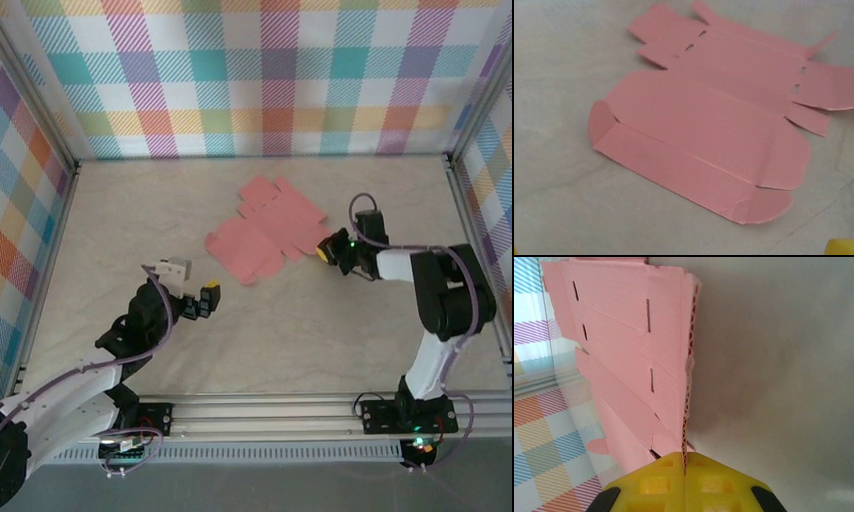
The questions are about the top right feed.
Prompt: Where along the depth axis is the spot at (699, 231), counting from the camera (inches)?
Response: 9.2 inches

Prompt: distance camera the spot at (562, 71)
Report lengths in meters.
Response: 0.346 meters

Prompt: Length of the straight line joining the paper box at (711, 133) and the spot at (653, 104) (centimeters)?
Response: 6.9 centimeters

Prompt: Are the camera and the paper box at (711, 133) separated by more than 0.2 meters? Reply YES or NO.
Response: YES

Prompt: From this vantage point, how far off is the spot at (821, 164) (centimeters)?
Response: 30.2 centimeters

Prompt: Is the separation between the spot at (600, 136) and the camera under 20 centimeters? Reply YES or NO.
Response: NO

